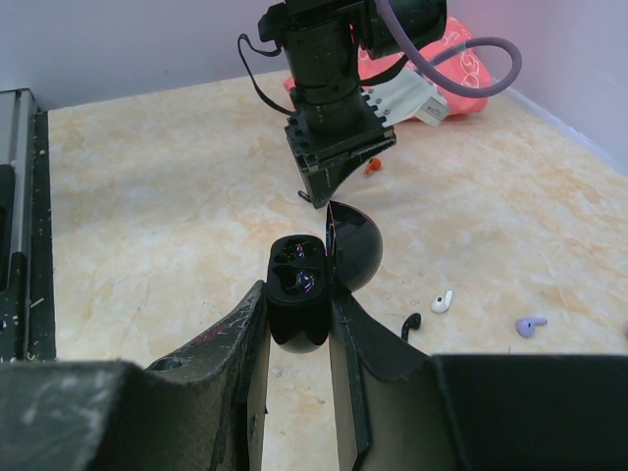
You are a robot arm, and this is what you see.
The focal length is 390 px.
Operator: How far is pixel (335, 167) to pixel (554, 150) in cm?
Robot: 36.7 centimetres
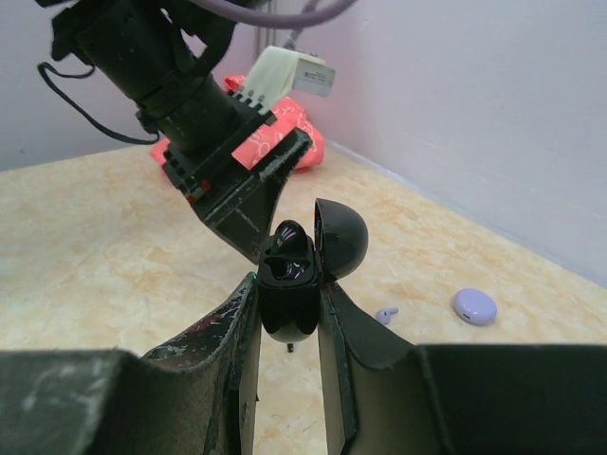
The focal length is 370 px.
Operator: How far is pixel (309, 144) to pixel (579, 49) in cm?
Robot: 43.7 centimetres
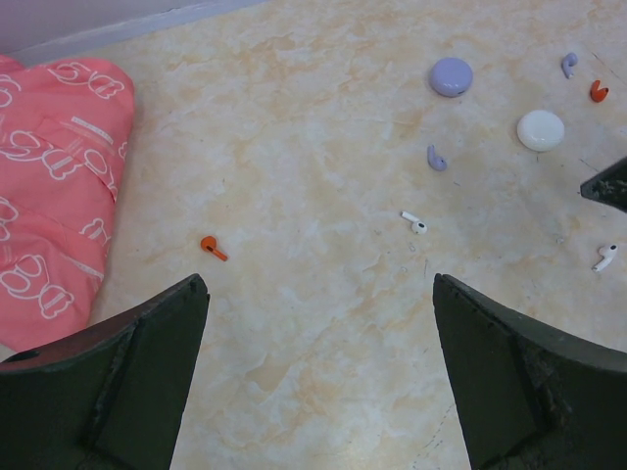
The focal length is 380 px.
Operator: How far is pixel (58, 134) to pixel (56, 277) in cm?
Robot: 13.4 centimetres
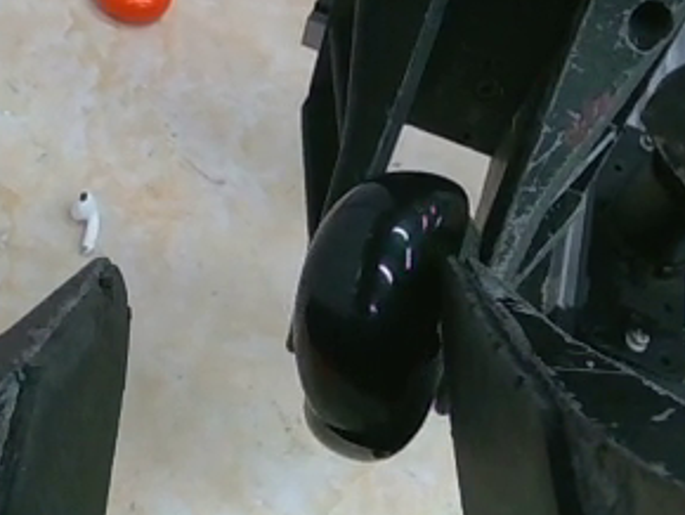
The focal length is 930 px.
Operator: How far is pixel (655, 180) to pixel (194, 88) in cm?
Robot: 28.0 centimetres
